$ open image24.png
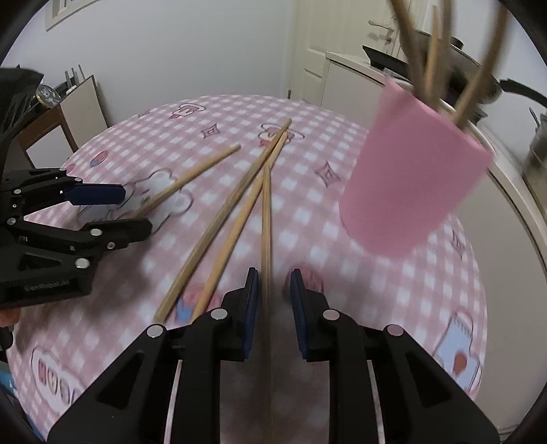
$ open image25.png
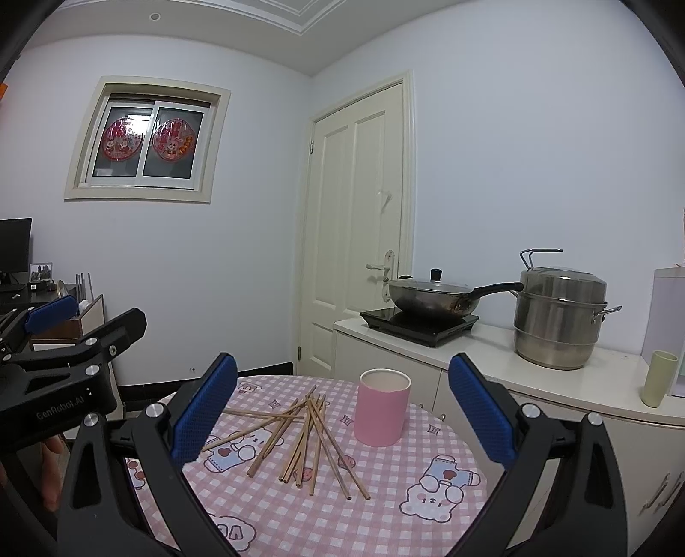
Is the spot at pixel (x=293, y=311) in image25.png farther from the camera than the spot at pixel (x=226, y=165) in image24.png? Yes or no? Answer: Yes.
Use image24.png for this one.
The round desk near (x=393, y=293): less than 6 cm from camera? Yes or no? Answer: No.
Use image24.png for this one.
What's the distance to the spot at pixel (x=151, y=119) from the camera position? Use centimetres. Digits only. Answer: 24.7
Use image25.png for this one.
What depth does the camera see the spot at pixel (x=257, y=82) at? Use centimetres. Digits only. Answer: 153.4
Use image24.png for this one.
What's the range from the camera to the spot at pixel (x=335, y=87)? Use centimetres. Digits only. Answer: 42.9
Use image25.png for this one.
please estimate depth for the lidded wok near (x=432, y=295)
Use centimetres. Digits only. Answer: 71.8
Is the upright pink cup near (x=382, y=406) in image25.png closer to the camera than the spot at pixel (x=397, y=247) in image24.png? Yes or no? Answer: No.
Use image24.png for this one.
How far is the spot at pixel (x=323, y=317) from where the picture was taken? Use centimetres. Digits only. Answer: 7.8
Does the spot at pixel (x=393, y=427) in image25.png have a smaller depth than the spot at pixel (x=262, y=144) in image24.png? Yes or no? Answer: No.
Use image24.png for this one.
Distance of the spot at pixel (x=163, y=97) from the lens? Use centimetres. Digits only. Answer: 114.2
